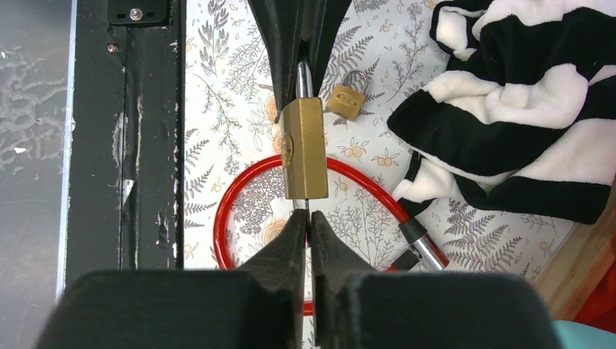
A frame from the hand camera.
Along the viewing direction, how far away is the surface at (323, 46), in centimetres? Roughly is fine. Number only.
12
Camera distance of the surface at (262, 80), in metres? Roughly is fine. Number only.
0.38
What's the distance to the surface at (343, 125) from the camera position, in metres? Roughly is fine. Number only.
0.37
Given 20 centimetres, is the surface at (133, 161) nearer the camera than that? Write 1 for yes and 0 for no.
0
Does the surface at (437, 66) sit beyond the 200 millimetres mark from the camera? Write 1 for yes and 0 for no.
1
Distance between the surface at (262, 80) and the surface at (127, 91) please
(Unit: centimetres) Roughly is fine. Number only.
16
